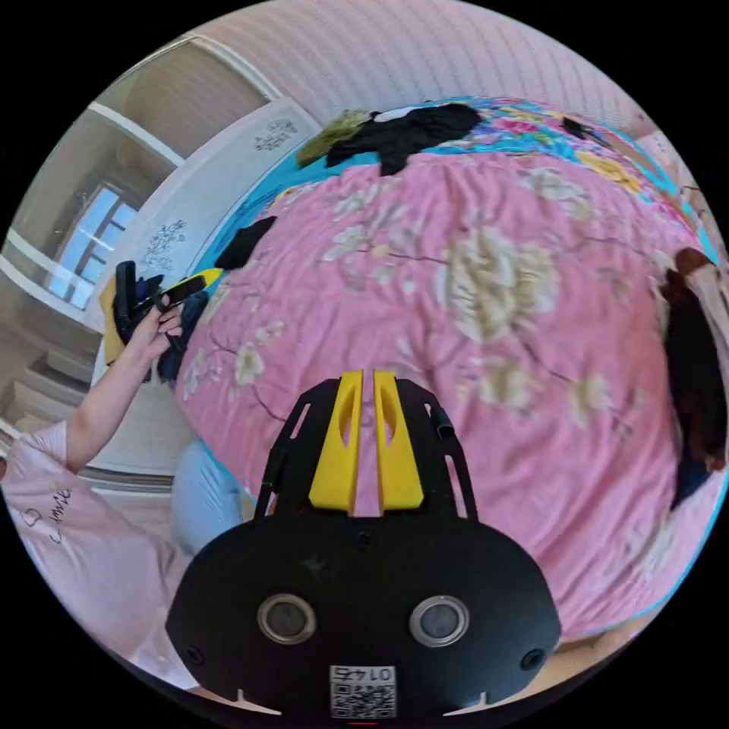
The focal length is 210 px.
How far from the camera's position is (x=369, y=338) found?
0.314 metres

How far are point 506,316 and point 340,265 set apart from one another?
313 mm

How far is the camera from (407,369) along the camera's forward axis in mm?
272

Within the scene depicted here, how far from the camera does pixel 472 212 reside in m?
0.284

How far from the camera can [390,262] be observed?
1.125ft

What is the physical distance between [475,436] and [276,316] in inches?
16.39

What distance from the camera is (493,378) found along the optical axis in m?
0.223

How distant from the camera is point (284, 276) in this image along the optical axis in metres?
0.457

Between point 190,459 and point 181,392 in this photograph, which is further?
point 181,392

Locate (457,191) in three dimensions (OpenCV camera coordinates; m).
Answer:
(0.186, -0.350, 0.305)

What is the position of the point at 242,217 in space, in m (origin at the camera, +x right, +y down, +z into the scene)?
(-0.674, -0.862, 0.905)

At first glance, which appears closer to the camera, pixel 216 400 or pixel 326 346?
pixel 326 346

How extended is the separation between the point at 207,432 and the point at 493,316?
652 millimetres

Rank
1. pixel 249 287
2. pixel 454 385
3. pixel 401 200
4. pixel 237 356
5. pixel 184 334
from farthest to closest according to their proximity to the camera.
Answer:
pixel 184 334 → pixel 249 287 → pixel 237 356 → pixel 401 200 → pixel 454 385

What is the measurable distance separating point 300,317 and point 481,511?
0.414 m

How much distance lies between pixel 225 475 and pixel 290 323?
482 millimetres

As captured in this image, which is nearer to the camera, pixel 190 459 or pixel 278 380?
pixel 278 380

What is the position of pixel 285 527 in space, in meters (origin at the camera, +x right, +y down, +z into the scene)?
(-0.021, 0.042, 0.046)

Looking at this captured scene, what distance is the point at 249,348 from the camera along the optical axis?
16.65 inches

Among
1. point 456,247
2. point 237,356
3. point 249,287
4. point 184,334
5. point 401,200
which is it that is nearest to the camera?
point 456,247

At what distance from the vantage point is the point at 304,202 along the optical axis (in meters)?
0.560

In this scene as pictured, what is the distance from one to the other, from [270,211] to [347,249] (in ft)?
2.069

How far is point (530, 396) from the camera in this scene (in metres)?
0.195
